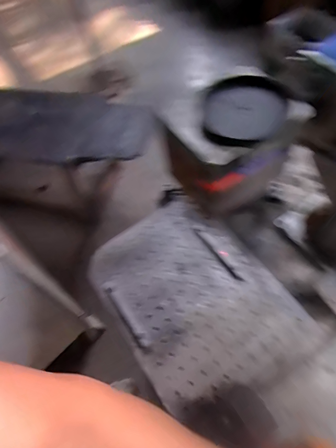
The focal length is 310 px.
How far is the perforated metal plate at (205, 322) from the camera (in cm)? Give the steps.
Edge pixels: (153, 212), (267, 387)
Real span ~ 36.7 cm
Apparent span = sqrt((267 - 153)**2 + (387 - 212)**2) = 209 px
Distance = focal length * real span / apparent span = 310 * 36.7 / 209 = 54.4 cm
